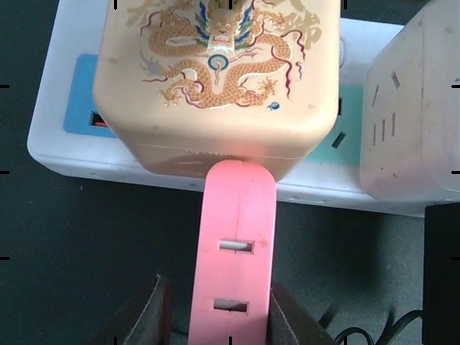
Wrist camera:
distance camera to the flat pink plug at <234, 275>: 7.8 cm
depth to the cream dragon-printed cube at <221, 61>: 7.9 cm
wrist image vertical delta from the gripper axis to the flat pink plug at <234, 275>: up 1.8 cm
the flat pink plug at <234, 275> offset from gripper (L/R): right 0.4 cm
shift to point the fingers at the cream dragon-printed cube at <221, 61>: right 0.1 cm; up 6.1 cm
